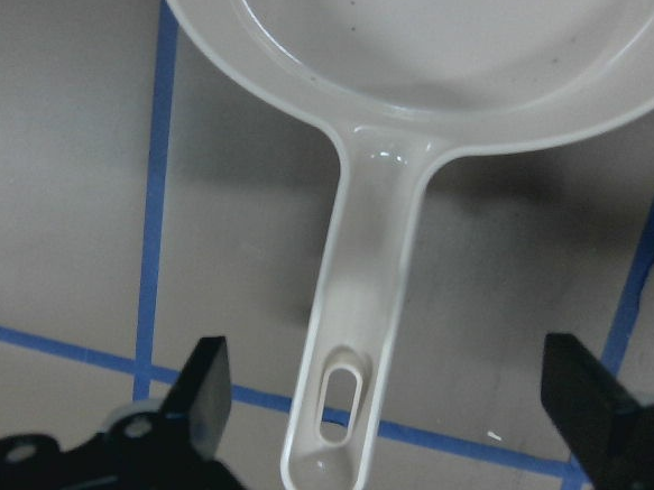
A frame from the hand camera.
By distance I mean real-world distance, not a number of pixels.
[INFO] line length the spot at pixel (568, 468) to the spot at pixel (71, 307): 266 mm
[INFO] camera range to the spot at pixel (418, 470): 258 mm
[INFO] depth at the spot at pixel (639, 45): 205 mm
[INFO] 3D dist the spot at pixel (418, 470) to the spot at pixel (456, 308): 84 mm
[INFO] lens-to-spot at pixel (568, 468) distance: 247 mm
[INFO] the spot at pixel (625, 240) or the spot at pixel (71, 307) in front: The spot at pixel (625, 240)
[INFO] depth at the spot at pixel (356, 33): 221 mm
[INFO] the spot at pixel (456, 308) camera range: 245 mm
